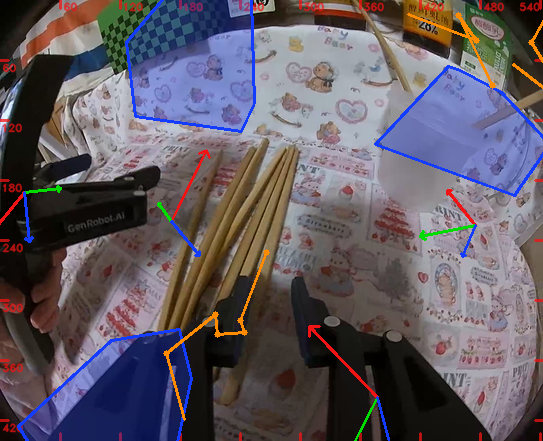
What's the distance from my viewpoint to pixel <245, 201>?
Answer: about 17.6 cm
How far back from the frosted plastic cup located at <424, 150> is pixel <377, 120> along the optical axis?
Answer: about 7.0 cm
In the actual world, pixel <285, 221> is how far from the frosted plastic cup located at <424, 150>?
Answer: about 12.8 cm
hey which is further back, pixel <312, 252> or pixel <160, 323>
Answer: pixel <312, 252>
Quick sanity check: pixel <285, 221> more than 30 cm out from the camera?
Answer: no
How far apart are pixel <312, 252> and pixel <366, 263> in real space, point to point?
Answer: about 4.2 cm
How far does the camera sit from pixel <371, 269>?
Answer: about 13.6 cm
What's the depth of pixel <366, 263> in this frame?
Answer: about 13.9 cm
